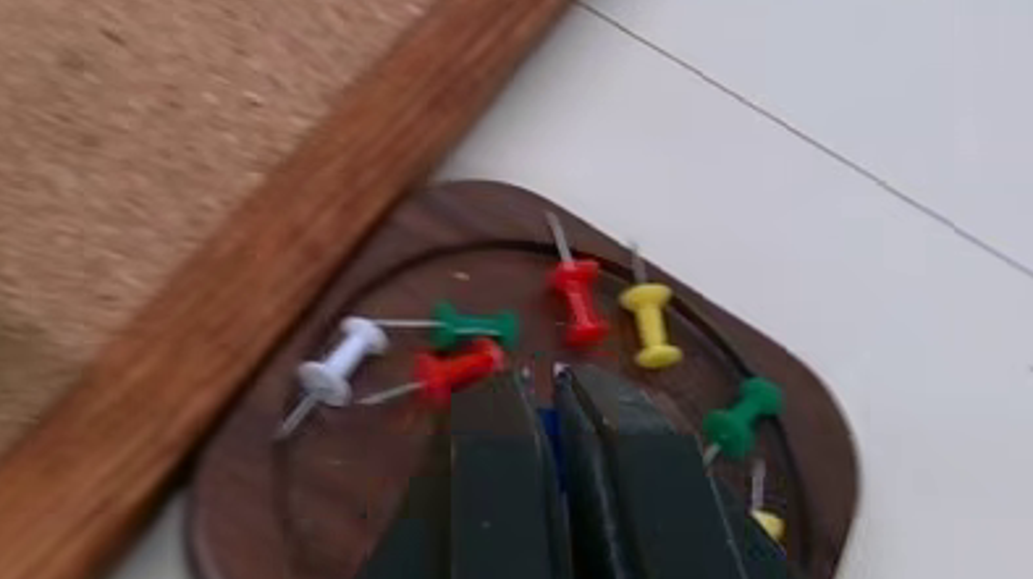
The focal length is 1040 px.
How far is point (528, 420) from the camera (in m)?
0.082
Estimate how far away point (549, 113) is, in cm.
20.4
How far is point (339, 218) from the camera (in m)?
0.161
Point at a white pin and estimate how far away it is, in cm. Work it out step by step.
Location: (326, 381)
Endpoints: (276, 432), (378, 330)
Apparent size = sqrt((378 - 276)^2 + (432 - 330)^2) = 144 px
True size ≈ 2.1 cm
Depth = focal length * true size / apparent size = 1040 * 2.1 / 144 = 15.2 cm
